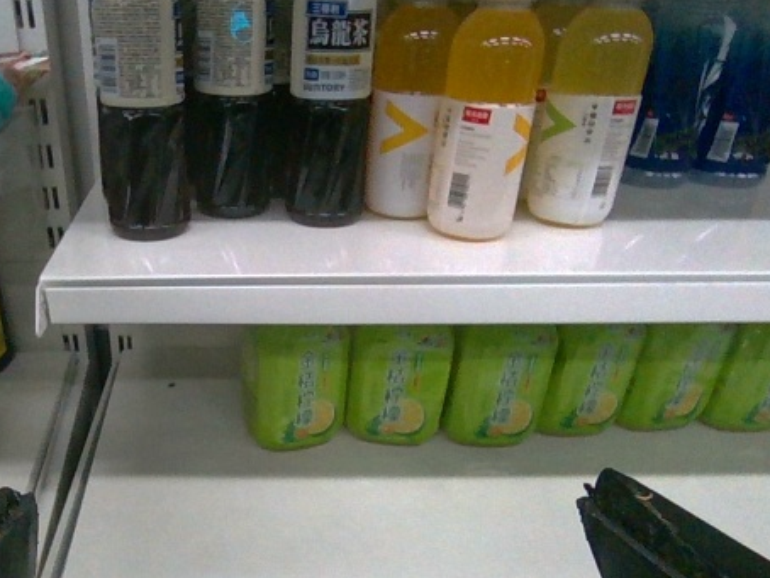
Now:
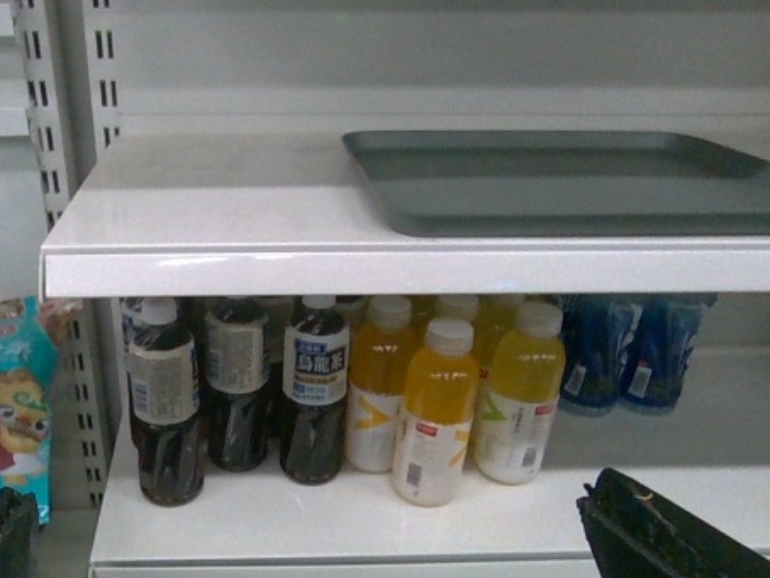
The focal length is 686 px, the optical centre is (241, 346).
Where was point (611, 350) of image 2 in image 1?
[692, 87]
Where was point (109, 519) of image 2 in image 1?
[68, 253]
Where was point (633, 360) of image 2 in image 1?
[716, 111]
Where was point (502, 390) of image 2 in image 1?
[571, 88]
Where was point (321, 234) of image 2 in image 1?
out of view
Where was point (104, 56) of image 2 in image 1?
out of view
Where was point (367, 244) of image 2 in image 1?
out of view
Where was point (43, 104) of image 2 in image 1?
out of view
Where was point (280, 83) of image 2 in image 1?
out of view
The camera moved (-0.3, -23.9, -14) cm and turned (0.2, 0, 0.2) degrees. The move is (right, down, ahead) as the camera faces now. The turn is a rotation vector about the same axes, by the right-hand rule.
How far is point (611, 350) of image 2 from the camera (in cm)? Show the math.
In image 1: (692, 87)
Lens distortion: small
Corrected for the turn = (692, 87) rotated by (-0.2, 0, -0.2) degrees = (691, 88)
Disparity in y = 88 − 350 = -262 px
Pixels from centre = 88 − 346 = -258 px
Depth = (focal length × move down − pixels from centre × move ahead) ÷ disparity = (686 × (-23.9) − (-258) × (-14)) ÷ (-262) = (-16395.4 − 3612) ÷ (-262) = -20007.4 ÷ (-262) = 76.4 cm
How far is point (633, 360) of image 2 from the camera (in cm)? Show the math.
In image 1: (716, 111)
Lens distortion: too large to triangulate
Estimated depth ≈ 78.3 cm
